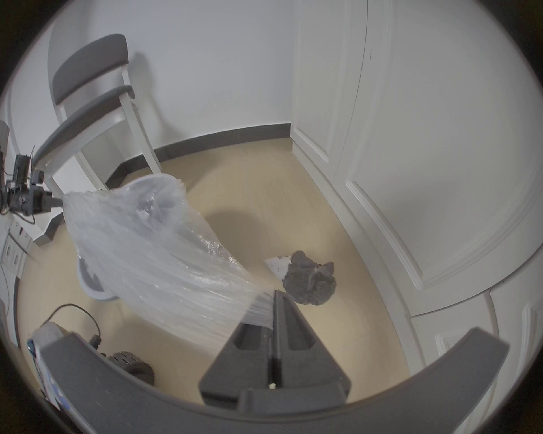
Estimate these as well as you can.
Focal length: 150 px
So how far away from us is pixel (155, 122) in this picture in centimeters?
57.2
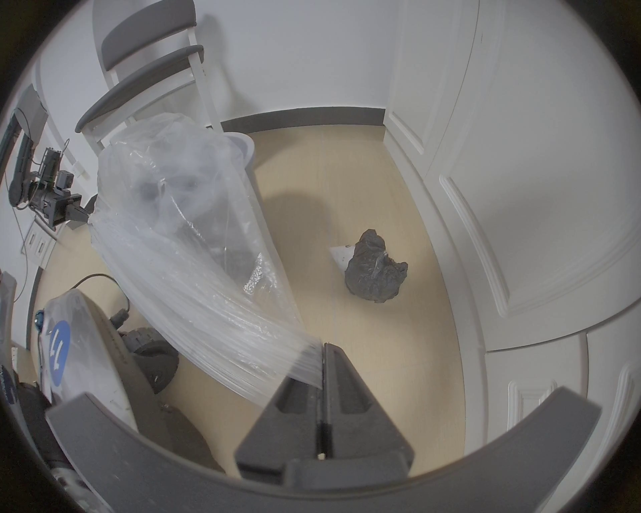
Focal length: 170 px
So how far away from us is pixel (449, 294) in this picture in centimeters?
32.4
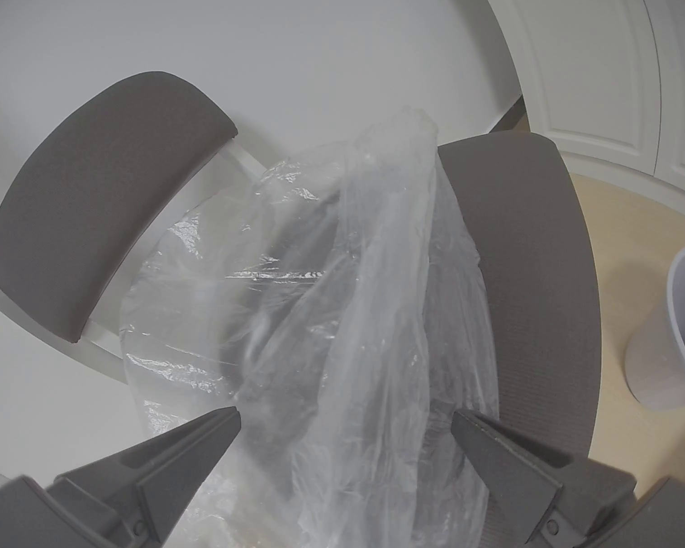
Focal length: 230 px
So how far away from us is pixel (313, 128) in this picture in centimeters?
48.6
